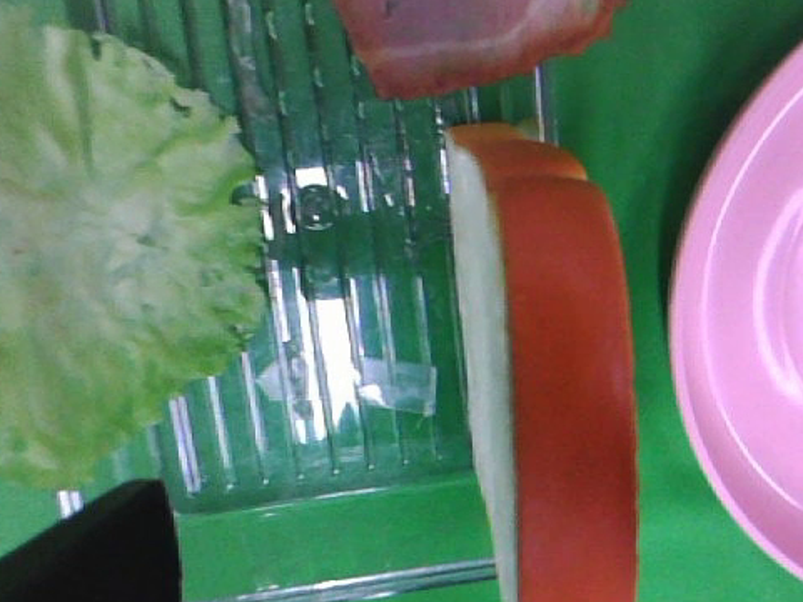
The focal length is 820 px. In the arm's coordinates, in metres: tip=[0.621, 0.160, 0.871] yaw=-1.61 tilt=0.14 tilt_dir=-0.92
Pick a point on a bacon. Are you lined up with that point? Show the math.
Bacon: pixel (436, 24)
Spot straight below the gripper: (503, 523)
Error right in the image ≈ -0.004 m
Error up in the image ≈ 0.079 m
Image right, in the arm's axes = (cos(yaw), sin(yaw)) = (cos(-1.61), sin(-1.61)) = (-0.039, -0.999)
Image up, in the arm's axes = (-sin(yaw), cos(yaw)) = (0.999, -0.039)
Move = error right · image right + error up · image up = -0.004 · (-0.039, -0.999) + 0.079 · (0.999, -0.039) = (0.079, 0.001) m
New position = tip + move = (0.621, 0.160) + (0.079, 0.001) = (0.700, 0.161) m
Length of the move = √(0.079² + 0.001²) = 0.079 m
Lined up (within 0.02 m)? 0.079 ≥ 0.02, so no
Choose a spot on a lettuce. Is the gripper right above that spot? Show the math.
Lettuce: pixel (117, 254)
Spot straight below the gripper: (503, 523)
Error right in the image ≈ -0.093 m
Error up in the image ≈ 0.015 m
Image right, in the arm's axes = (cos(yaw), sin(yaw)) = (cos(-1.61), sin(-1.61)) = (-0.039, -0.999)
Image up, in the arm's axes = (-sin(yaw), cos(yaw)) = (0.999, -0.039)
Move = error right · image right + error up · image up = -0.093 · (-0.039, -0.999) + 0.015 · (0.999, -0.039) = (0.019, 0.092) m
New position = tip + move = (0.621, 0.160) + (0.019, 0.092) = (0.640, 0.252) m
Length of the move = √(0.019² + 0.092²) = 0.094 m
Lined up (within 0.02 m)? 0.094 ≥ 0.02, so no
